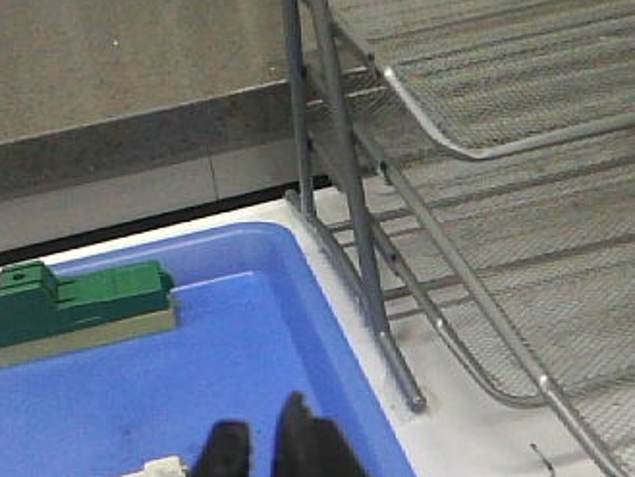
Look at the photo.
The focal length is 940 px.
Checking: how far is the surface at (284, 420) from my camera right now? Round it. About 12 cm.
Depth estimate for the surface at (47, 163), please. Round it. About 69 cm.
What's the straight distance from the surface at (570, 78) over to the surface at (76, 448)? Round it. About 32 cm.
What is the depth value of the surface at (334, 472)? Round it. About 10 cm.
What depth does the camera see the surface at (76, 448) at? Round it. About 51 cm.
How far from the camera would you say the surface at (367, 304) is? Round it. About 55 cm.
